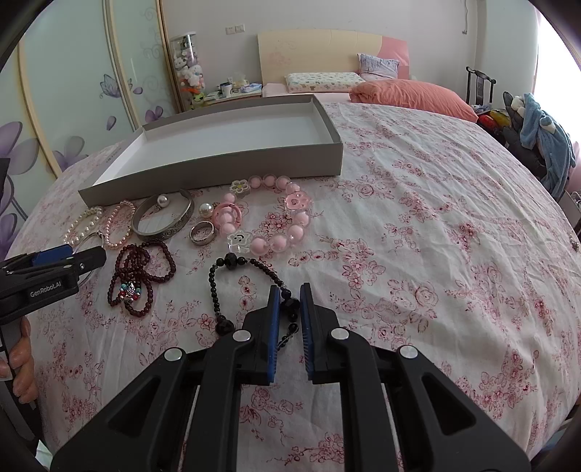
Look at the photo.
distance camera pixel (323,378)
A: 11.6 cm
B: 6.0 cm
Answer: B
If I'm looking through this camera, how far away is pixel (204,110)?
A: 32.5 cm
B: 70.6 cm
Answer: A
pixel (371,252) or pixel (192,115) nearer to camera
A: pixel (192,115)
B: pixel (371,252)
Answer: B
Quick check: how far is pixel (323,378) from pixel (389,343)?
A: 1.4 cm
B: 6.4 cm
C: 0.7 cm
D: 3.0 cm
Answer: B
What's the distance from my viewpoint to pixel (137,74)?
A: 104.7 cm
B: 54.1 cm
Answer: A
Guess how far pixel (389,343) is from the lens.
A: 21.2 cm
B: 10.4 cm
C: 43.4 cm
D: 5.1 cm
Answer: B
